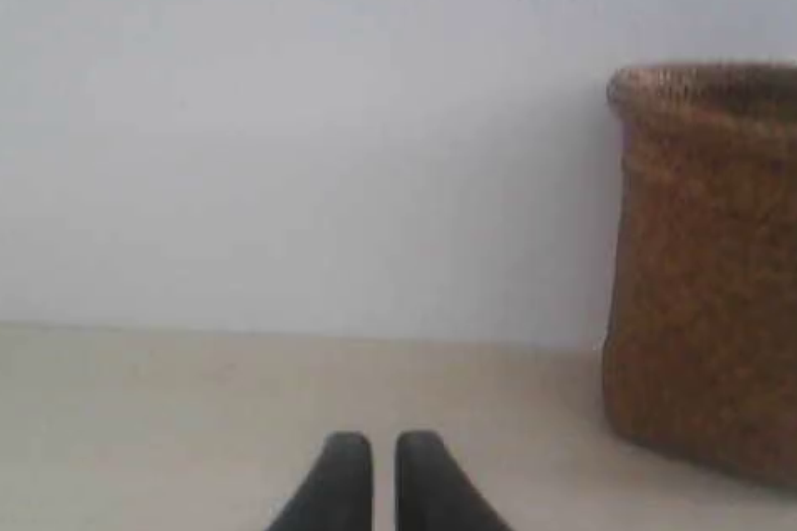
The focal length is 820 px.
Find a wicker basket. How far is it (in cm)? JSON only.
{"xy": [767, 270], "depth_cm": 45.7}
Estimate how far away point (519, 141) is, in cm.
62.0
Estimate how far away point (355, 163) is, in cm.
62.8
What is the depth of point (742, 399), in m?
0.498
